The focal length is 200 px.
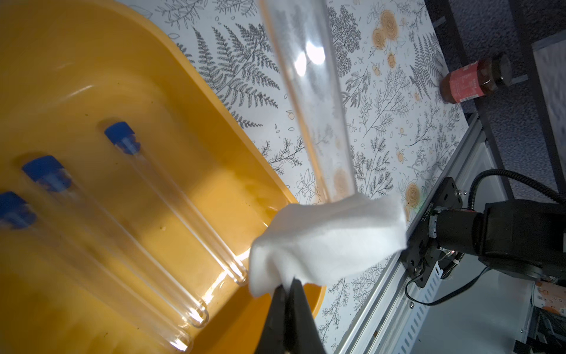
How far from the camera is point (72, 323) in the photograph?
5.13 inches

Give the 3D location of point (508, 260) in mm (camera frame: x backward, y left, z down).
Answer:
(-244, -275, 97)

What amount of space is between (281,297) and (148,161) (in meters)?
0.144

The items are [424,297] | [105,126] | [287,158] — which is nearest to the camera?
[105,126]

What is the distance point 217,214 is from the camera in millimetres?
182

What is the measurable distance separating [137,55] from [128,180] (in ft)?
0.273

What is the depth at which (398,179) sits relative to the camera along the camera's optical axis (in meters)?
0.316

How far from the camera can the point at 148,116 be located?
6.29 inches

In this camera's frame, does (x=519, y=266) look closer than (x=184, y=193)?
No

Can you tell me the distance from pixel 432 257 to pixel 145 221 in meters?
0.402

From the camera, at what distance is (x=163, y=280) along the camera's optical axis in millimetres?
159

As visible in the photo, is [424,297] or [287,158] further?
[424,297]

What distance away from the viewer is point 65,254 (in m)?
0.133

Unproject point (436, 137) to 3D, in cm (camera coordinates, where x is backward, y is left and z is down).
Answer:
(-37.7, -28.5, -6.9)

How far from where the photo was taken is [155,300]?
0.156 metres

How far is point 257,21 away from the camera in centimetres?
21.4

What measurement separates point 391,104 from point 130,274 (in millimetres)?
377
